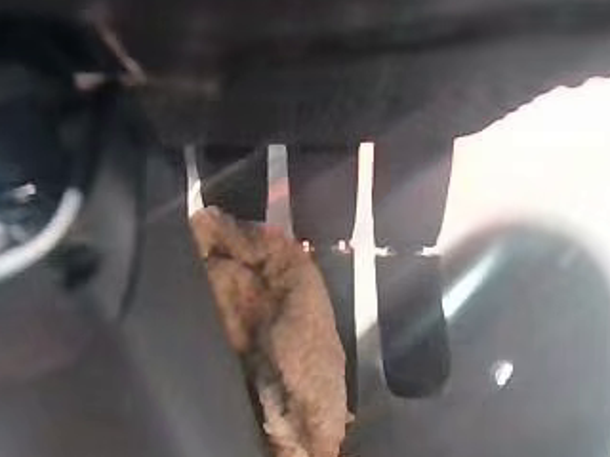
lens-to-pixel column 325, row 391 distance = 9 cm
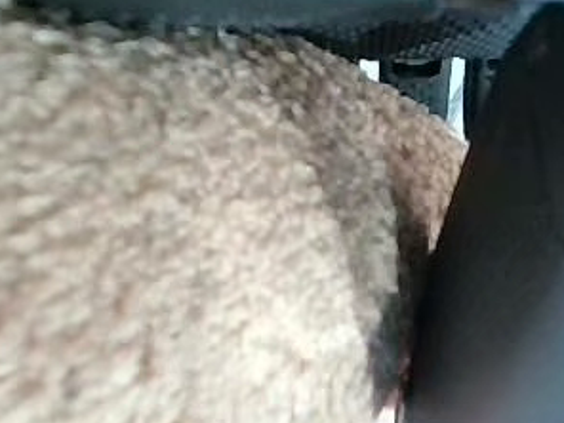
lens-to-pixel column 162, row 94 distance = 8 cm
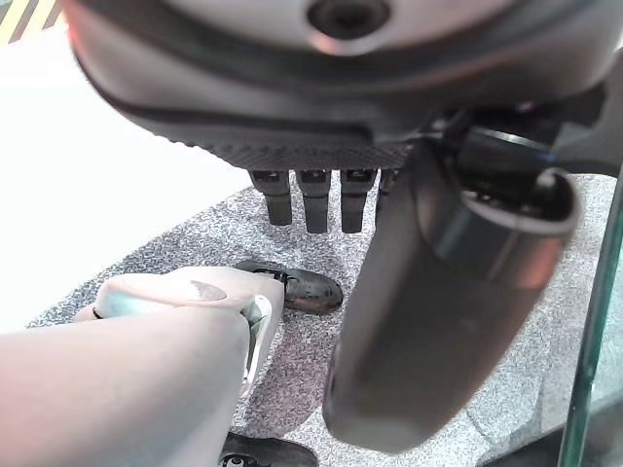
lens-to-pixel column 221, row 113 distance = 6 cm
